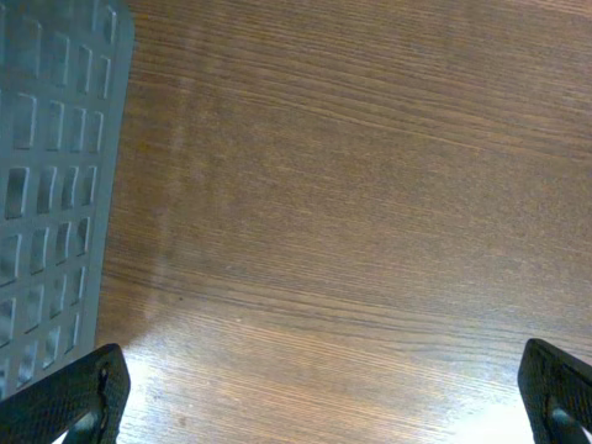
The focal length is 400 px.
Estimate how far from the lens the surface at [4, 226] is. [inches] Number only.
8.7
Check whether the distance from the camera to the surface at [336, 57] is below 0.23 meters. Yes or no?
no
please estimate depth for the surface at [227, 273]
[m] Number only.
0.336
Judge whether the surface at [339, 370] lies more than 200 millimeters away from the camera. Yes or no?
yes
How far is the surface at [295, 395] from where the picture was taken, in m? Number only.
0.338
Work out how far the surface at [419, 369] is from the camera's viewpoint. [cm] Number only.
31.9
